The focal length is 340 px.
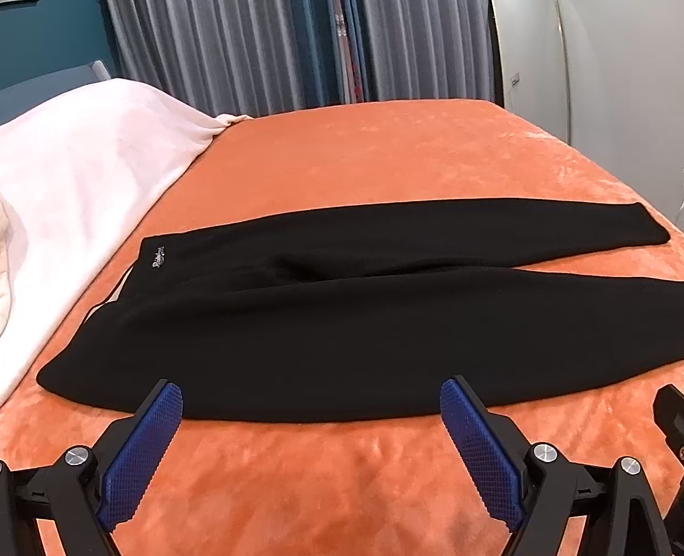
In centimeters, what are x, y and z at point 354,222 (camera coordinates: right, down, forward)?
(1.8, -7.6, 47.3)

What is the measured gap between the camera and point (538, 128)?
953 millimetres

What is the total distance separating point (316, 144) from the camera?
0.910 meters

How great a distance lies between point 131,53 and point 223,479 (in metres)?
2.536

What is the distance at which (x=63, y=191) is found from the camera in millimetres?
518

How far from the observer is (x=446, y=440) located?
227mm

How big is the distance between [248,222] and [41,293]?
39.3cm

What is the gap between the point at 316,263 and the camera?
394mm

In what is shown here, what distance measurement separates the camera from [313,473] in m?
0.215

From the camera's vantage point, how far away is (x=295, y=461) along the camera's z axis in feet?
0.737

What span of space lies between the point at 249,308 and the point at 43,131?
0.730 m

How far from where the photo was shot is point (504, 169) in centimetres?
63.9

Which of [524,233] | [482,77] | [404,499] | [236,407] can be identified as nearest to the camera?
[404,499]

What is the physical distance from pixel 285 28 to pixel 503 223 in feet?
6.028

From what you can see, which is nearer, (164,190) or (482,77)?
(164,190)

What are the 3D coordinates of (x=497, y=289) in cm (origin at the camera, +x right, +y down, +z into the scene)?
(16.4, 1.1, 33.7)

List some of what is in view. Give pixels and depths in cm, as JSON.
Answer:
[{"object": "orange bedspread", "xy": [311, 516], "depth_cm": 18.8}, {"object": "white blanket", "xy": [89, 182], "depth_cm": 57.1}]

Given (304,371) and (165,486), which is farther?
(304,371)
